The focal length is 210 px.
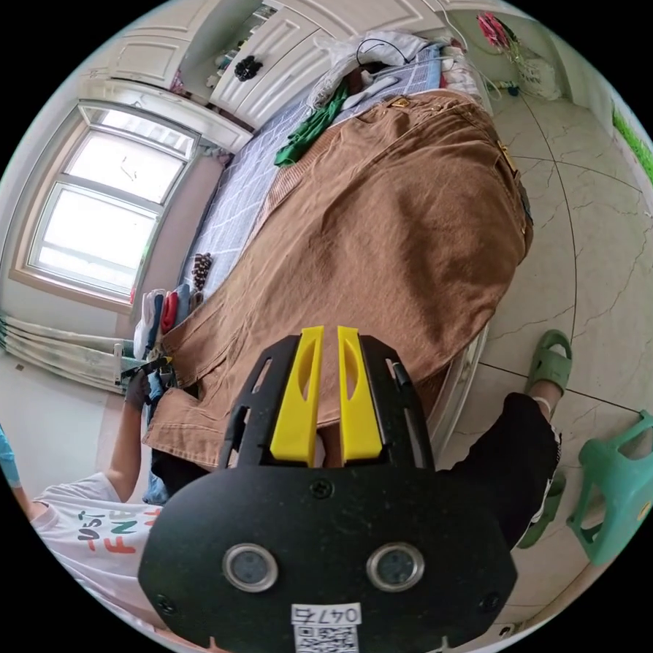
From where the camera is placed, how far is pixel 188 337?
708mm

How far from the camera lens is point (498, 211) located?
0.176 metres

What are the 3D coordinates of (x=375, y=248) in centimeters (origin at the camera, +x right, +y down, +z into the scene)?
(6.4, -10.3, 25.5)

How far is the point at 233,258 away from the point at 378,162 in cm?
61.7

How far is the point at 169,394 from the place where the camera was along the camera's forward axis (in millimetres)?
588

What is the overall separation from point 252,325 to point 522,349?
80.8cm

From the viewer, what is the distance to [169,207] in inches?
58.35

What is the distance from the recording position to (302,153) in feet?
1.754

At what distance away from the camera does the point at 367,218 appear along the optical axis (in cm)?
27.2

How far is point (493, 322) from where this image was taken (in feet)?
1.864

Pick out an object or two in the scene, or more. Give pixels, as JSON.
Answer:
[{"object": "green sandal", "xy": [551, 364]}, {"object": "tiled floor", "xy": [605, 218]}, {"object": "window", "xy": [109, 210]}, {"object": "green stool", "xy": [620, 480]}]

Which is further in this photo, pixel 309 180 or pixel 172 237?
pixel 172 237

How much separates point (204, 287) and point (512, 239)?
1.134 metres

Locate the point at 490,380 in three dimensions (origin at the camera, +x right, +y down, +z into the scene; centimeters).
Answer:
(54.6, 17.9, 53.7)

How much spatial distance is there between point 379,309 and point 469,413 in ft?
2.054

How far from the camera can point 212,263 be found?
94.3 centimetres

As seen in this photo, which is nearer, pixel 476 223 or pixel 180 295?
pixel 476 223

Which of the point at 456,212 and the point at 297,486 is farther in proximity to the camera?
the point at 456,212
